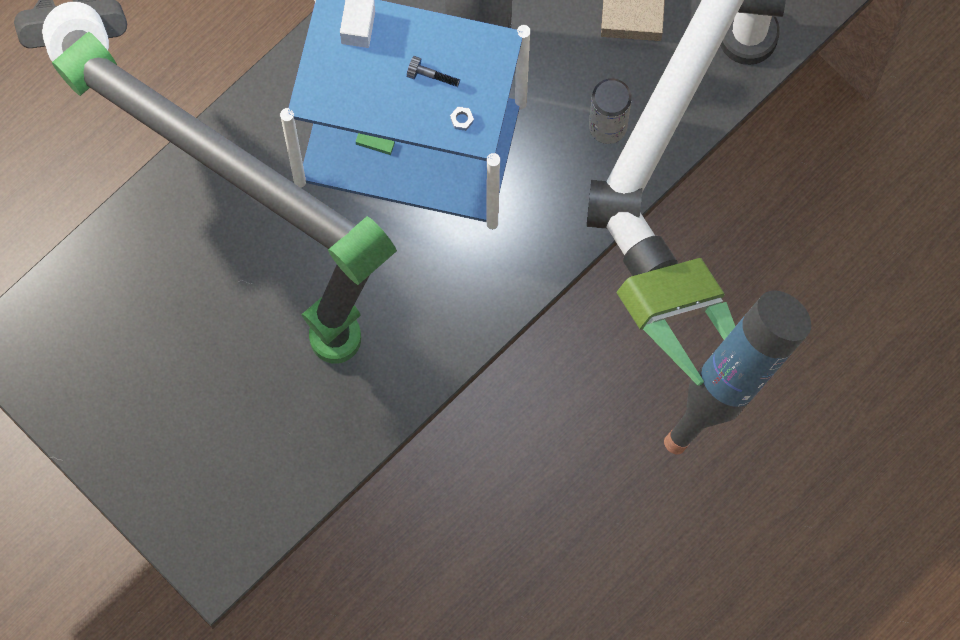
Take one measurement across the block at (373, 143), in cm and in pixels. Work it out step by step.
Real span ≈ 5.2 cm
Endpoints: (356, 139), (392, 148)
Span in pixels = √((392 − 356)² + (148 − 139)²) = 37 px
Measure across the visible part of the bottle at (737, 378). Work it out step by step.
Real span ≈ 7.4 cm
Endpoints: (710, 356), (755, 394)
Span in pixels = √((755 − 710)² + (394 − 356)²) = 59 px
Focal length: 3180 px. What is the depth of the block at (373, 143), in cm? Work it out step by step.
Depth = focal length × real span / span in pixels = 3180 × 5.2 / 37 = 446.9 cm
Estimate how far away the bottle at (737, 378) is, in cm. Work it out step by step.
Depth = focal length × real span / span in pixels = 3180 × 7.4 / 59 = 398.8 cm
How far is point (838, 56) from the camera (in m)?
4.993
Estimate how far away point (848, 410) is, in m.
4.922
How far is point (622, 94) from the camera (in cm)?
423.4
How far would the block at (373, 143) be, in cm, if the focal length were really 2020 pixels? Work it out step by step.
Depth = focal length × real span / span in pixels = 2020 × 5.2 / 37 = 283.9 cm
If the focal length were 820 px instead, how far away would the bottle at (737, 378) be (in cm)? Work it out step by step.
Depth = focal length × real span / span in pixels = 820 × 7.4 / 59 = 102.8 cm
